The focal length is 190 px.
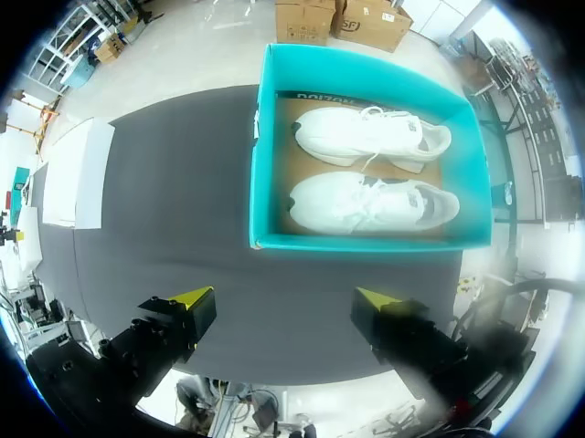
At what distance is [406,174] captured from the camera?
33.8 centimetres

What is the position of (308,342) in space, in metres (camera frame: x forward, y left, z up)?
(0.351, -0.047, -0.258)

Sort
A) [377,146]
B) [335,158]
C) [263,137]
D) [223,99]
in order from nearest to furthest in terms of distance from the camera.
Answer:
[263,137] → [377,146] → [335,158] → [223,99]

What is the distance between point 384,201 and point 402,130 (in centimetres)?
11.8

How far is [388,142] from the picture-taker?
0.810ft

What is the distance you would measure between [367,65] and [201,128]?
0.338m

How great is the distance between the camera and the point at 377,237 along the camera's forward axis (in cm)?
27.6

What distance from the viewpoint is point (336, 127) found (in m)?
0.265

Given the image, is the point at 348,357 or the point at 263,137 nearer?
the point at 263,137

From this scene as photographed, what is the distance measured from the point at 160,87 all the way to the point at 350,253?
0.661m

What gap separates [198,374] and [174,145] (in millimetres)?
575

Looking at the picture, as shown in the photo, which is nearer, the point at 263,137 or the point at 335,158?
the point at 263,137

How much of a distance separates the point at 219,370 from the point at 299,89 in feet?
2.137

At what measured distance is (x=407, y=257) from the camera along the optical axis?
1.140 feet

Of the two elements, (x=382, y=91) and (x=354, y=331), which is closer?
(x=382, y=91)

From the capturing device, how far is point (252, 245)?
18.9cm

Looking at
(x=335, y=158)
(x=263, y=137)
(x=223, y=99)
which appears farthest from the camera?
(x=223, y=99)

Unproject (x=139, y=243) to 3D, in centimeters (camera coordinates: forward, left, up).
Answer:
(34.6, 33.6, -5.0)

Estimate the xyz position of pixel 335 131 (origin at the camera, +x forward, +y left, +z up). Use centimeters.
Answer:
(26.8, -7.6, 13.8)

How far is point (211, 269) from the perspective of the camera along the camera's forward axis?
347 mm

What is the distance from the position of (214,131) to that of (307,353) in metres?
0.512

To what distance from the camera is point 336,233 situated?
27.9cm

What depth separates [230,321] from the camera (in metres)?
0.349
